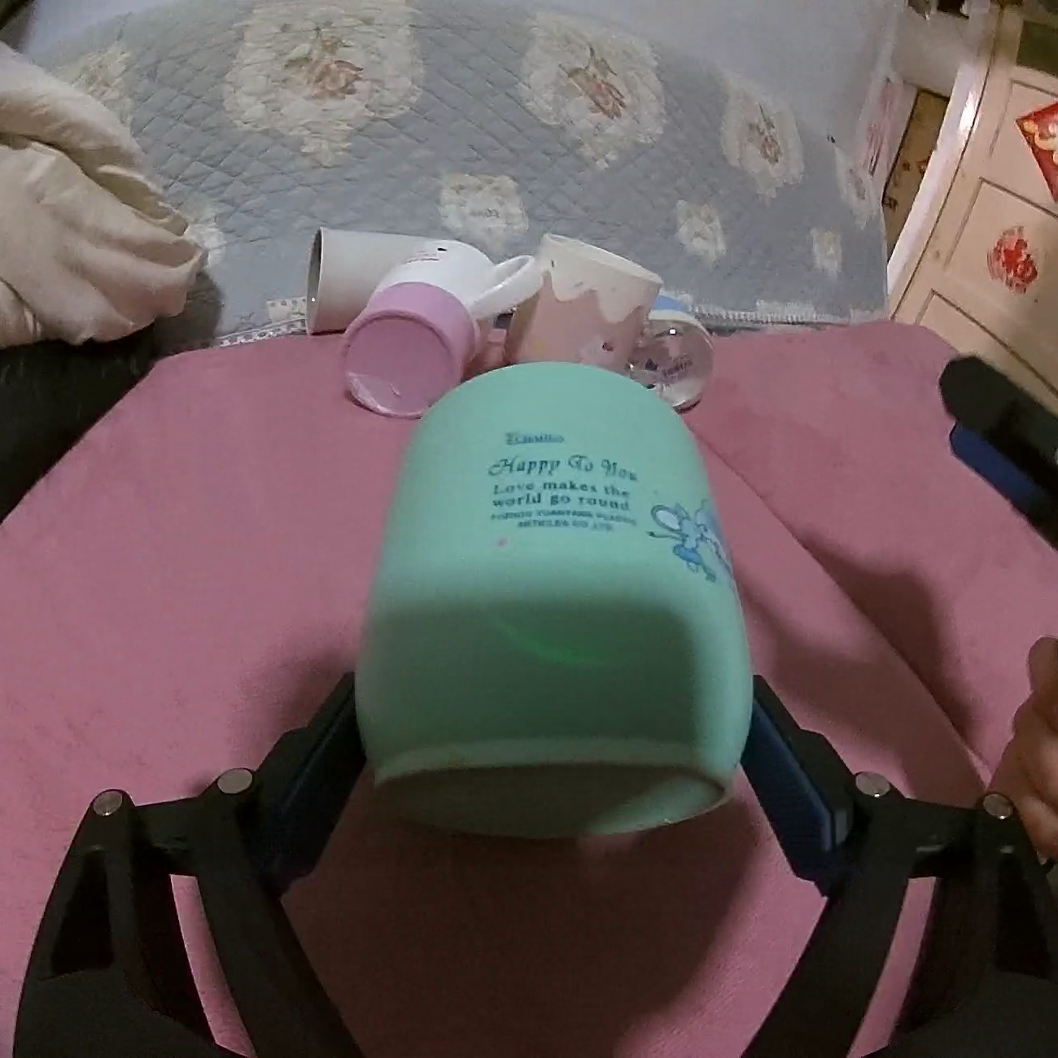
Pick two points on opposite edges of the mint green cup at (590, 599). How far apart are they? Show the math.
Actual span ≈ 7.0 cm
Opposite edges: (370, 599), (737, 599)
Span in the image = 737 − 370 = 367 px
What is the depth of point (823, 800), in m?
0.064
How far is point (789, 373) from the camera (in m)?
0.459
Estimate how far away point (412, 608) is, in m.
0.082
